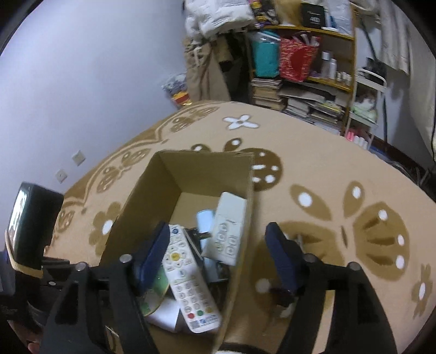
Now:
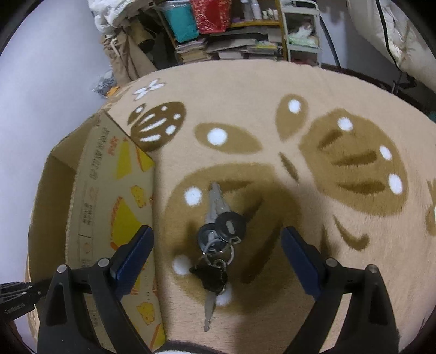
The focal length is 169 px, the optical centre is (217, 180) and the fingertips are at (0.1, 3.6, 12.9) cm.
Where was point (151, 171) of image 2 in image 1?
[253, 208]
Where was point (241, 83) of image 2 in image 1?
[324, 157]
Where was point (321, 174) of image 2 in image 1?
[360, 246]
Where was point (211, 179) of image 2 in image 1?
[297, 231]
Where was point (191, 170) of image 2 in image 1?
[284, 219]
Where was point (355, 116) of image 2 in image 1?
[390, 210]
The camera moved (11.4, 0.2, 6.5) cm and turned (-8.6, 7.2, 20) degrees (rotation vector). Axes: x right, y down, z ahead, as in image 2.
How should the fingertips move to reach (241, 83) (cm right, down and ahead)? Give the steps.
In image 1: (324, 157)
Lens distortion: too large to triangulate
Estimated depth: about 25.8 cm
Right of the camera: about 4.3 cm
Down from the camera: about -17.1 cm
From the fingertips = (right, down, depth) - fingertips = (4.3, -17.1, 25.8) - (0.1, 3.6, 12.9) = (4.2, -20.7, 12.9) cm
Between the fingers? no
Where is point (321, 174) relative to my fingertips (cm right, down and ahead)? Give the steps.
In image 1: (360, 246)
Lens distortion: too large to triangulate
Estimated depth: about 15.4 cm
Right of the camera: about 11.1 cm
Down from the camera: about -0.7 cm
From the fingertips = (right, down, depth) - fingertips = (11.1, -0.7, 15.4) - (0.1, 3.6, 12.9) = (11.0, -4.3, 2.5) cm
Between the fingers? no
